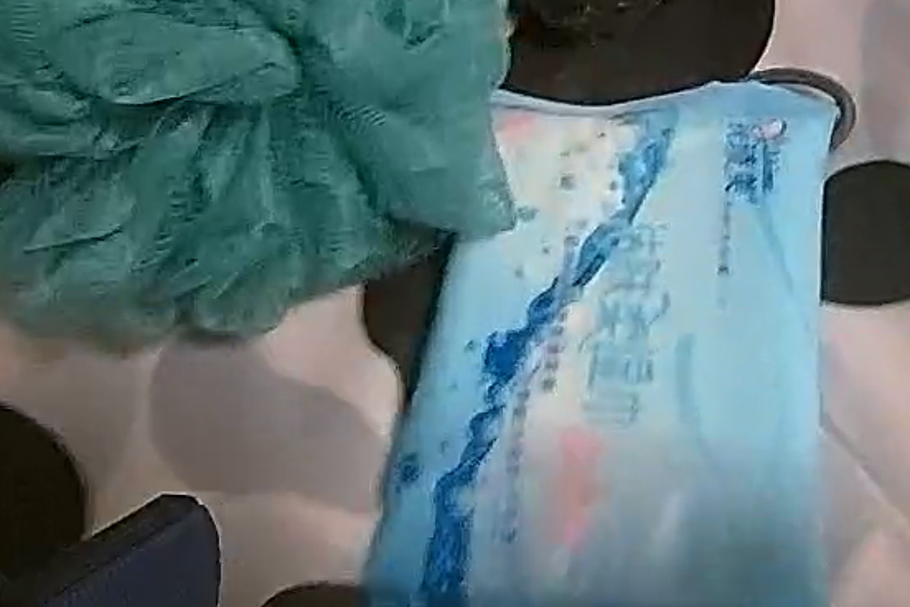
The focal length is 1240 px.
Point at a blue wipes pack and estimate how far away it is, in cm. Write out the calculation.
Pixel: (604, 469)
Opposite edges: (422, 363), (819, 370)
Span in pixels = sqrt((819 - 422)^2 + (370 - 363)^2) = 397 px
Physical span ≈ 7.3 cm
Depth = focal length * physical span / span in pixels = 1240 * 7.3 / 397 = 22.8 cm
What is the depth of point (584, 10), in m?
0.28
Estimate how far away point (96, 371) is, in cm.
24.5
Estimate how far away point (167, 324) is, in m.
0.25
